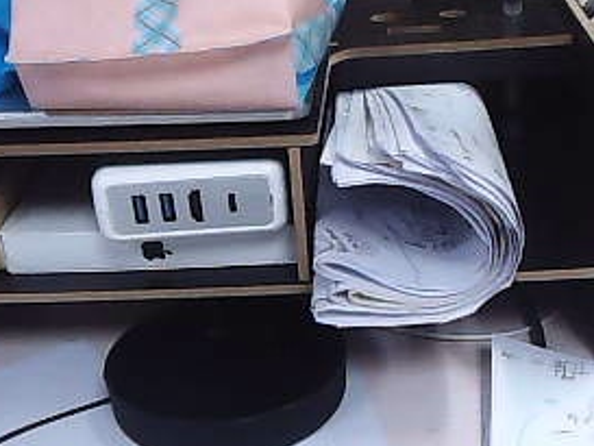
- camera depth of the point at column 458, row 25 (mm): 498
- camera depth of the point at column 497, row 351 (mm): 429
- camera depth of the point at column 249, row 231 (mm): 413
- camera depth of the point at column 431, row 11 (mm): 524
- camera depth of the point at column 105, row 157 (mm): 410
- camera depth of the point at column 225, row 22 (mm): 364
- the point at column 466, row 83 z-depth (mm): 485
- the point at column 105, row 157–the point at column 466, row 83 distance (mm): 183
